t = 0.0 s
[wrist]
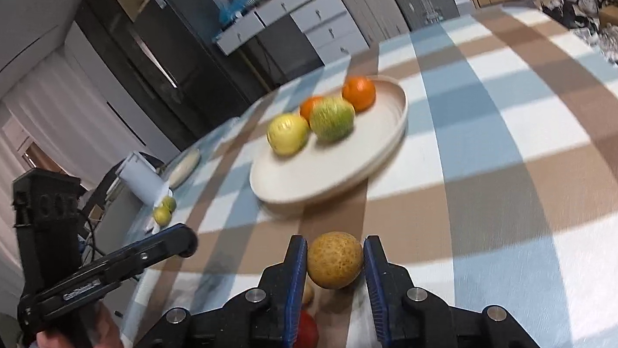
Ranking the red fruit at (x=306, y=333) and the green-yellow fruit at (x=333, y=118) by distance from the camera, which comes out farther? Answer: The green-yellow fruit
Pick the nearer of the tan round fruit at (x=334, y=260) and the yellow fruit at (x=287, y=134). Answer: The tan round fruit
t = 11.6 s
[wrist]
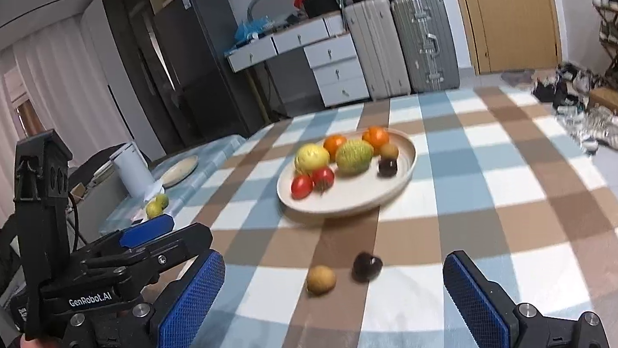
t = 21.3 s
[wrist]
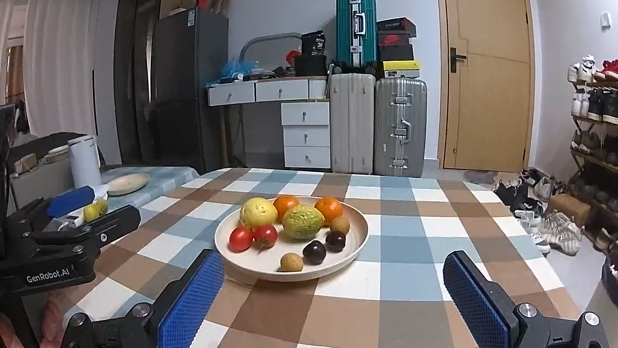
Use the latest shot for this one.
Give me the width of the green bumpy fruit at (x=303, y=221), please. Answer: 4.7 centimeters
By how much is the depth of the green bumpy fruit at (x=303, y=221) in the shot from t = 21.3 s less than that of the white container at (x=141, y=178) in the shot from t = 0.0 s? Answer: 61.4 centimeters
